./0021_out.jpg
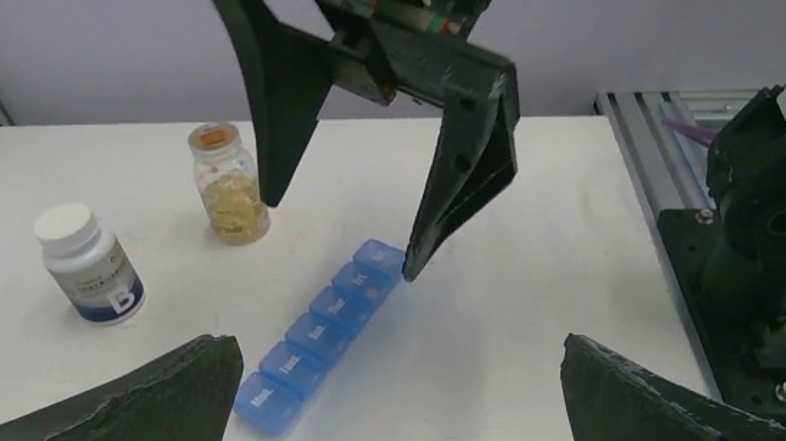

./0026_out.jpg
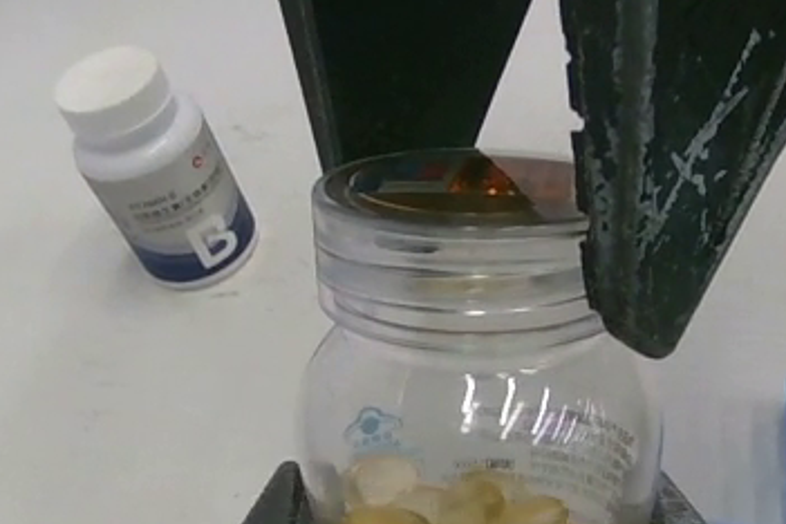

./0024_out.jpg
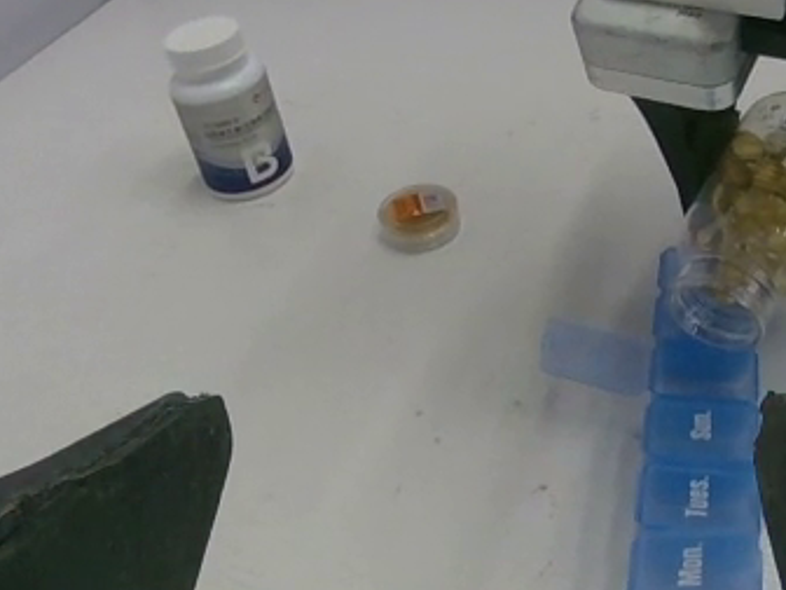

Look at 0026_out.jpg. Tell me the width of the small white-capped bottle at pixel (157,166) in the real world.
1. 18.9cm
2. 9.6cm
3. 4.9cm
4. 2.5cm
3
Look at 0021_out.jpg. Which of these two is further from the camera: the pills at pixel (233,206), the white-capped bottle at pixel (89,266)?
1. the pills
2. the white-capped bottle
1
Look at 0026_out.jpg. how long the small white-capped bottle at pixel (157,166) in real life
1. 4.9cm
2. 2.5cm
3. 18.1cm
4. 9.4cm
4
